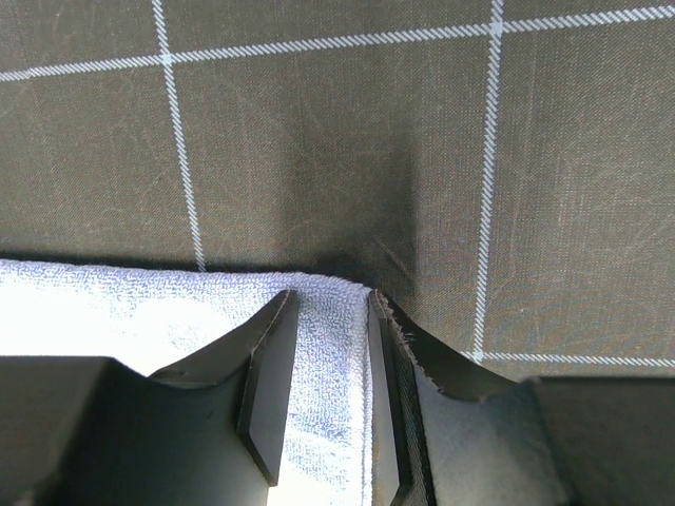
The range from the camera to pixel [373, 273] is 15 centimetres.
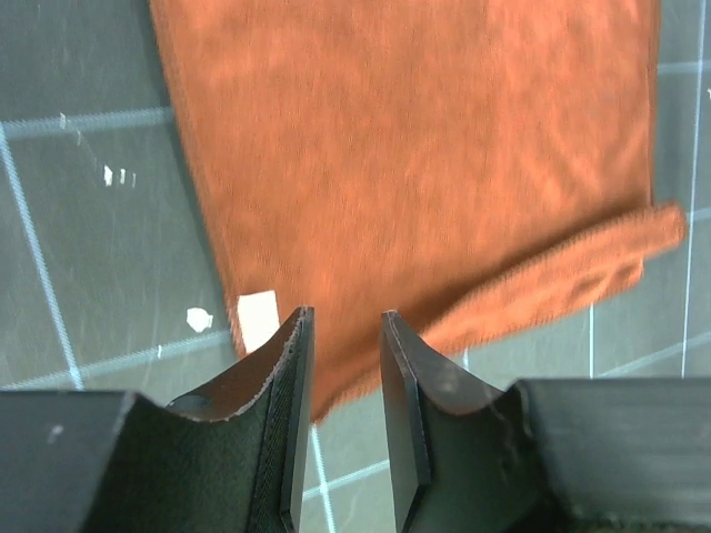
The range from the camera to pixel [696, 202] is 33 centimetres.
